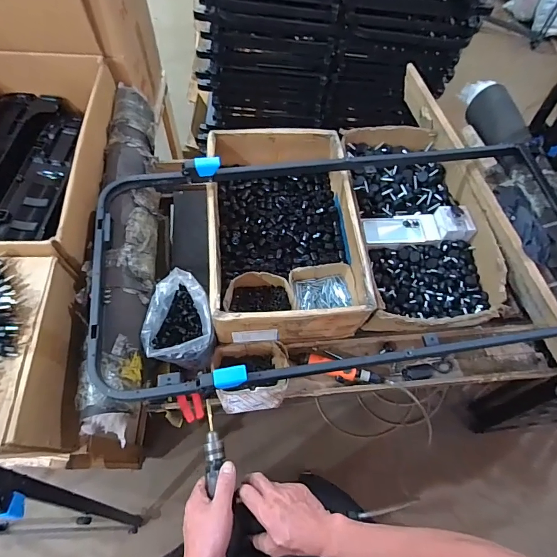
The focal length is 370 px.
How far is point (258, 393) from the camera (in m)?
0.818
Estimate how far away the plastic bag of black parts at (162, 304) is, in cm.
83.1
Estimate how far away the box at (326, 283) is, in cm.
93.2
